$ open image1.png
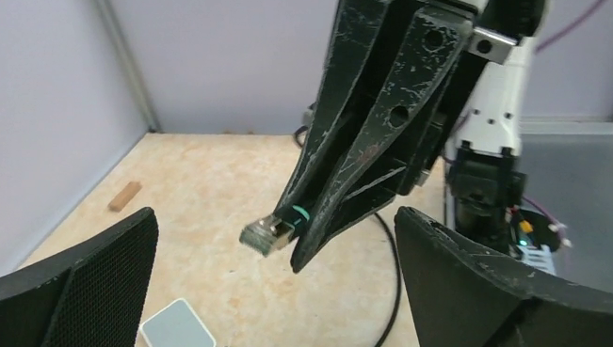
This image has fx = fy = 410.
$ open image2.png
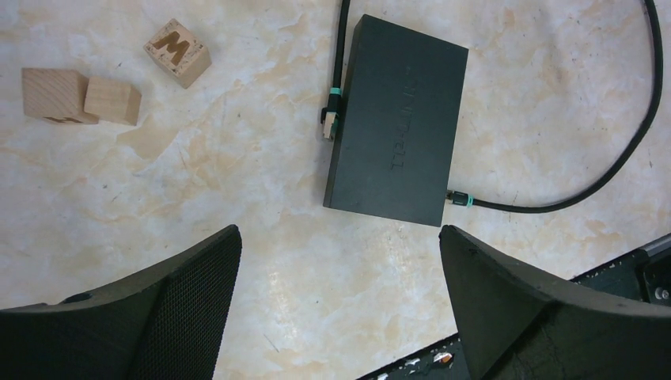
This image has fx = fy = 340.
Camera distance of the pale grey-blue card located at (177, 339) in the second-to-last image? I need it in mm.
517 mm
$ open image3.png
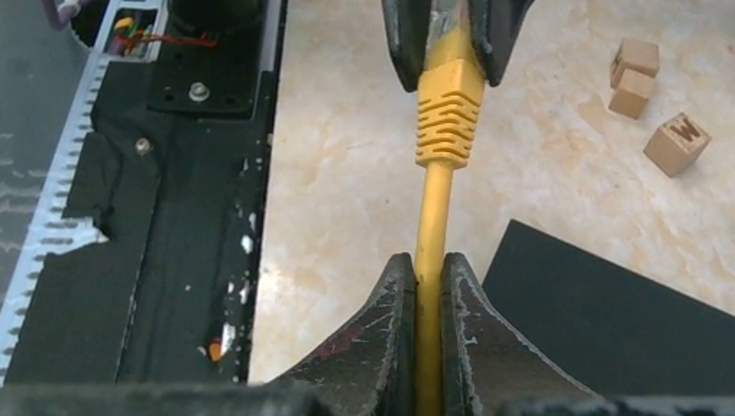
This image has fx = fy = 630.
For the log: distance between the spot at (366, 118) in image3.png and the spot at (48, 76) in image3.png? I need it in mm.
221 mm
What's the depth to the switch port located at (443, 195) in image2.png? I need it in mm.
291 mm
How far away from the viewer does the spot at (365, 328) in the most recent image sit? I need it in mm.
100 mm
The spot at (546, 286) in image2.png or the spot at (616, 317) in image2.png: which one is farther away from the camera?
the spot at (546, 286) in image2.png
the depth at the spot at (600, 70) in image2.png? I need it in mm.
369 mm
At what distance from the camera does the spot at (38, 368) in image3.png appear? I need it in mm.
348 mm
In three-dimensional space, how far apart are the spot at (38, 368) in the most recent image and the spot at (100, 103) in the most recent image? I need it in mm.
183 mm
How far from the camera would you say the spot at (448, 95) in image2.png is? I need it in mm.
293 mm
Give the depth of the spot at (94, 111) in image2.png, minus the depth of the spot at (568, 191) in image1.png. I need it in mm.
-431 mm
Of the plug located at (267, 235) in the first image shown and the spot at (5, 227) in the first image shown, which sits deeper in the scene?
the spot at (5, 227) in the first image shown
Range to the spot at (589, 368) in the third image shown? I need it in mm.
335 mm
